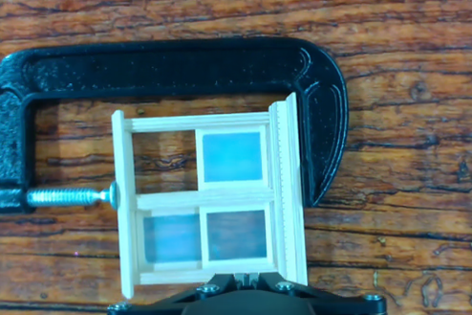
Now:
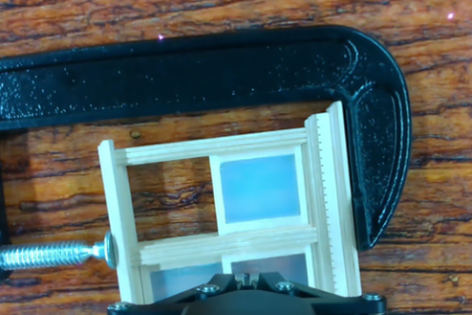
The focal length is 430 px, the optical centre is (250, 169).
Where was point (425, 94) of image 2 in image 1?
[362, 94]
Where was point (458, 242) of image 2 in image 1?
[385, 211]
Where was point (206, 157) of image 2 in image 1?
[193, 130]
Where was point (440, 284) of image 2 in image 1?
[371, 244]
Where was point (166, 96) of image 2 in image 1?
[166, 82]
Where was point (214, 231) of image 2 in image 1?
[195, 189]
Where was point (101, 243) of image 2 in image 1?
[108, 190]
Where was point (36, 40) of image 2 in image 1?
[72, 37]
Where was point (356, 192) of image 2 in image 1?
[304, 161]
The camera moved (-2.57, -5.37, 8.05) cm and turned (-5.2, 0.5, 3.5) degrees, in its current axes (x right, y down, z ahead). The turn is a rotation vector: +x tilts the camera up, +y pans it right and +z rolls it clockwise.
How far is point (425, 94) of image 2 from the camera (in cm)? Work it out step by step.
In image 1: (362, 94)
Lens distortion: small
Corrected for the turn = (362, 94) rotated by (5.2, -0.5, -3.5) degrees = (354, 46)
Parallax in x = 354 - 425 = -71 px
Pixels from centre = 354 - 250 = 104 px
Depth = (focal length × move right - pixels from centre × move ahead) / parallax = (430 × (-2.57) - 104 × 8.05) / (-71) = (-1105.1 - 837.2) / (-71) = -1942.3 / (-71) = 27.4 cm
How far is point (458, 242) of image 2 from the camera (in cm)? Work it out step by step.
In image 1: (385, 211)
Lens distortion: small
Corrected for the turn = (385, 211) rotated by (5.2, -0.5, -3.5) degrees = (381, 164)
Parallax in y = 164 - 242 = -78 px
Pixels from centre = 164 - 169 = -5 px
Depth = (focal length × move down - pixels from centre × move ahead) / parallax = (430 × (-5.37) - (-5) × 8.05) / (-78) = (-2309.1 - (-40.25)) / (-78) = -2268.85 / (-78) = 29.1 cm
